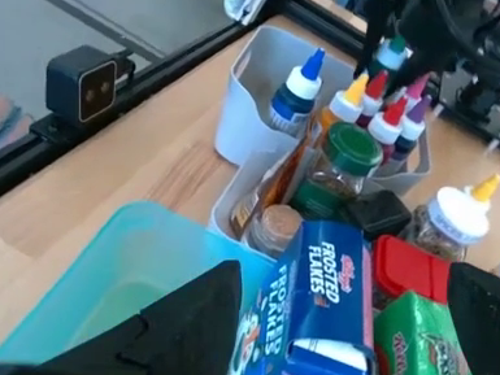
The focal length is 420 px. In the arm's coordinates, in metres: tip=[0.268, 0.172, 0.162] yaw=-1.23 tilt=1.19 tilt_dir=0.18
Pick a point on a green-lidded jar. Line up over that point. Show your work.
Green-lidded jar: pixel (351, 155)
Spot straight below the gripper: below the image
Offset right in the image ≈ 0.049 m
Offset up in the image ≈ 0.169 m
Image right, in the arm's axes = (cos(yaw), sin(yaw)) = (cos(-1.23), sin(-1.23)) = (0.334, -0.942)
Image up, in the arm's axes = (-sin(yaw), cos(yaw)) = (0.942, 0.334)
Move = offset right × image right + offset up × image up = 0.049 × (0.334, -0.942) + 0.169 × (0.942, 0.334) = (0.176, 0.010) m
Target = tip + move = (0.268, 0.172) + (0.176, 0.010) = (0.444, 0.182) m
Length of the move = √(0.176² + 0.010²) = 0.176 m
Already lined up (within 0.02 m)? 0.176 ≥ 0.02, so no
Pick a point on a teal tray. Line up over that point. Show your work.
Teal tray: pixel (151, 249)
Spot straight below the gripper: below the image
Offset right in the image ≈ -0.058 m
Offset up in the image ≈ 0.102 m
Image right, in the arm's axes = (cos(yaw), sin(yaw)) = (cos(-1.23), sin(-1.23)) = (0.334, -0.942)
Image up, in the arm's axes = (-sin(yaw), cos(yaw)) = (0.942, 0.334)
Move = offset right × image right + offset up × image up = -0.058 × (0.334, -0.942) + 0.102 × (0.942, 0.334) = (0.077, 0.089) m
Target = tip + move = (0.268, 0.172) + (0.077, 0.089) = (0.345, 0.261) m
Length of the move = √(0.077² + 0.089²) = 0.118 m
Already lined up (within 0.02 m)? 0.118 ≥ 0.02, so no
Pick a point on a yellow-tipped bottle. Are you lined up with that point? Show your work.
Yellow-tipped bottle: pixel (342, 112)
Spot straight below the gripper: below the image
Offset right in the image ≈ 0.052 m
Offset up in the image ≈ 0.246 m
Image right, in the arm's axes = (cos(yaw), sin(yaw)) = (cos(-1.23), sin(-1.23)) = (0.334, -0.942)
Image up, in the arm's axes = (-sin(yaw), cos(yaw)) = (0.942, 0.334)
Move = offset right × image right + offset up × image up = 0.052 × (0.334, -0.942) + 0.246 × (0.942, 0.334) = (0.249, 0.033) m
Target = tip + move = (0.268, 0.172) + (0.249, 0.033) = (0.517, 0.205) m
Length of the move = √(0.249² + 0.033²) = 0.251 m
Lined up (within 0.02 m)? 0.251 ≥ 0.02, so no
